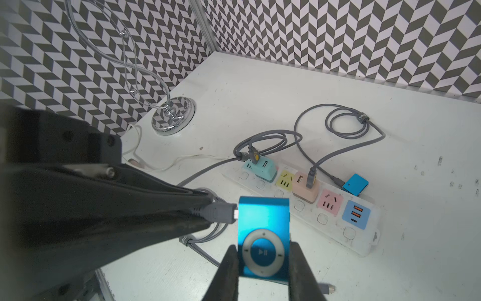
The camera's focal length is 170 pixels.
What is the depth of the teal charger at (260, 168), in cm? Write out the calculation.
True size ≈ 3.7 cm
Opposite edges: (257, 175), (266, 157)
Apparent size = √((266 - 257)² + (175 - 157)²) = 20 px
Depth = focal length × true size / apparent size = 170 × 3.7 / 20 = 31.4 cm
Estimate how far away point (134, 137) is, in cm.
55.4
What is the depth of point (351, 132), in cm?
39.1
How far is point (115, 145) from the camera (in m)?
0.127
